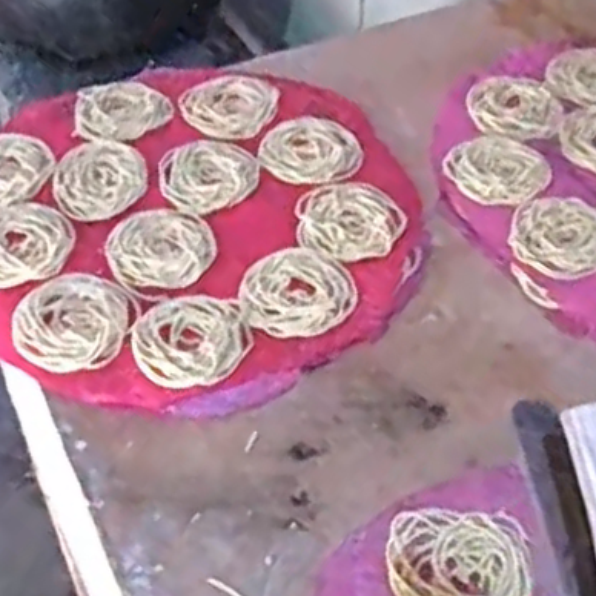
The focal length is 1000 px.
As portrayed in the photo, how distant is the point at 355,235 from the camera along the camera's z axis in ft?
2.337

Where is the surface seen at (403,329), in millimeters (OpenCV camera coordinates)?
(70, 21, 671)

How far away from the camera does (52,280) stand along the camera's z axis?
0.684 m

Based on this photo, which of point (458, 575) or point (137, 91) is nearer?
point (458, 575)

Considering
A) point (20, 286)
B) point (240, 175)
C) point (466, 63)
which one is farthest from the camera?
point (466, 63)

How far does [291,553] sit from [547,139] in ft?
1.312

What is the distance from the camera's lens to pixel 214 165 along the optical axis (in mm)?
754

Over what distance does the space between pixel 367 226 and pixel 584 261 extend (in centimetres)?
15.3

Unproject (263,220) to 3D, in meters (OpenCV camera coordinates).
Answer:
(-0.025, -0.057, 0.721)

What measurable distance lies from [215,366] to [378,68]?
14.18 inches

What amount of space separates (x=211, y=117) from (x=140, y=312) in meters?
0.212

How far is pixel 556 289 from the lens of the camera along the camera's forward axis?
686 mm

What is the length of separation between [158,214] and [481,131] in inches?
10.48

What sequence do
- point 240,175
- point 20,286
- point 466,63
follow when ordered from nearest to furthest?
point 20,286, point 240,175, point 466,63

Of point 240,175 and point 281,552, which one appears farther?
point 240,175

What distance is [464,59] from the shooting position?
34.12 inches

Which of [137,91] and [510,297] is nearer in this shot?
[510,297]

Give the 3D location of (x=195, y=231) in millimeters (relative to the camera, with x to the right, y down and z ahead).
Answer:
(-73, -48, 713)

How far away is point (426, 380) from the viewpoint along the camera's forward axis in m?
0.644

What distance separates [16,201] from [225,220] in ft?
0.511

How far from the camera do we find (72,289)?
2.220 feet

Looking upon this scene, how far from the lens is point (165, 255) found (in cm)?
69.7

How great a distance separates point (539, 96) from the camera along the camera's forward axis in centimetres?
82.3
